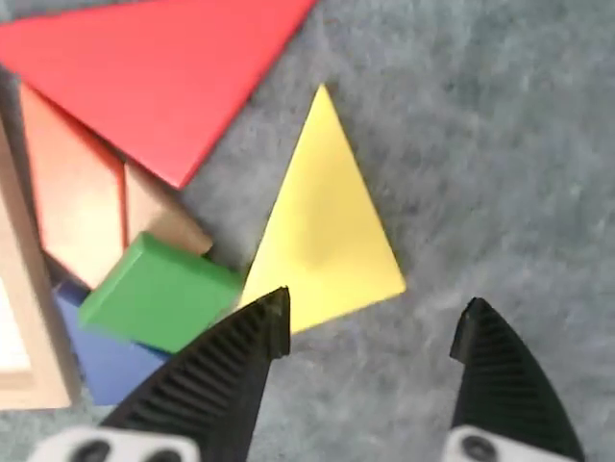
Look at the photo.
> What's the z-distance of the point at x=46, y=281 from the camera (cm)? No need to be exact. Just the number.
15
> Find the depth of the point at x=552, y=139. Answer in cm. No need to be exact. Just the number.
13
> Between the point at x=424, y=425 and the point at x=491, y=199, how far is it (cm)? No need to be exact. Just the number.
9
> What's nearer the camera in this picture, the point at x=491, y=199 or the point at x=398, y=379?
point at x=491, y=199
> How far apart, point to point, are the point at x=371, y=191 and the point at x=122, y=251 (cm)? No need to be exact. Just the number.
8
